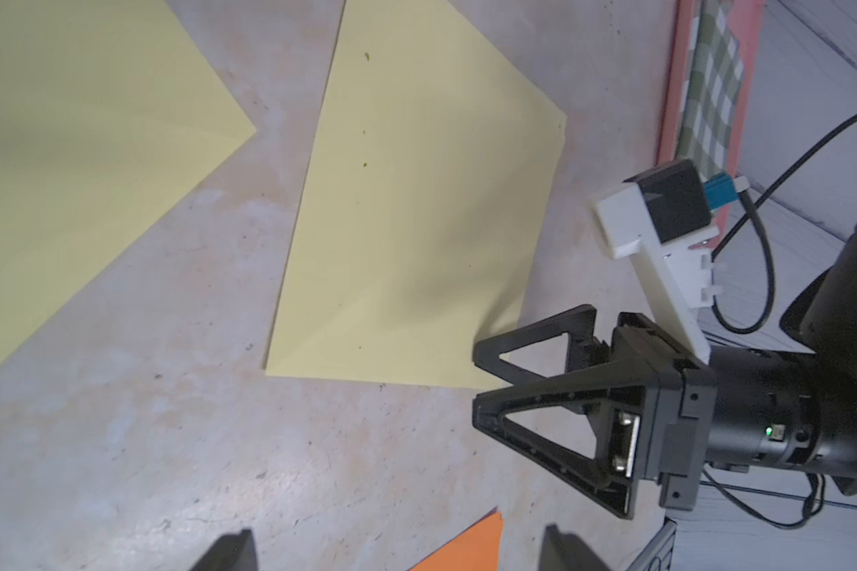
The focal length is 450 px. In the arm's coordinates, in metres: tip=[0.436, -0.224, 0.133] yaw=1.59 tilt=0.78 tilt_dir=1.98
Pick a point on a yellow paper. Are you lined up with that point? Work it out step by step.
Yellow paper: pixel (440, 132)
Where the gripper would land if lowered vertically: (188, 379)
Offset right in the picture ≈ 0.141 m
Offset up in the picture ≈ 0.096 m
Picture right, in the arm's axes = (cos(yaw), sin(yaw)) = (cos(1.59), sin(1.59)) = (-0.019, 1.000)
Picture up, in the arm's axes = (-sin(yaw), cos(yaw)) = (-1.000, -0.019)
Move = offset right × picture right + offset up × picture up = 0.141 × (-0.019, 1.000) + 0.096 × (-1.000, -0.019) = (-0.099, 0.139) m
Target = tip + move = (0.436, -0.224) + (-0.099, 0.139) = (0.337, -0.085) m
Distance to move = √((-0.099)² + 0.139²) = 0.171 m
Lined up (within 0.02 m)? 0.171 ≥ 0.02, so no
